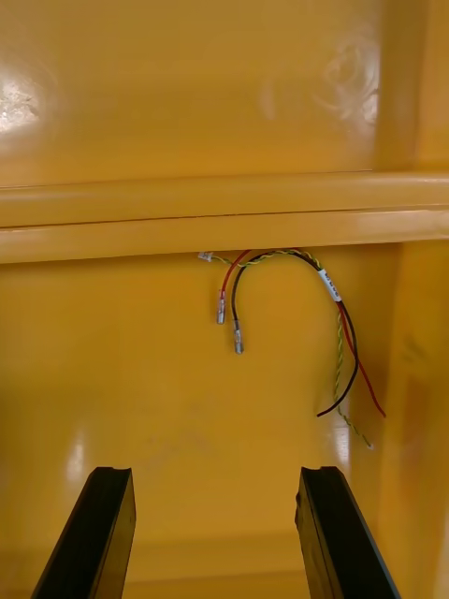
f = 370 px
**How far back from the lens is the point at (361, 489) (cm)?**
~28.0 centimetres

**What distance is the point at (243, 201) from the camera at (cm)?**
~16.0 centimetres

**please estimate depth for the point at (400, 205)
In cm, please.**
~16.3 centimetres

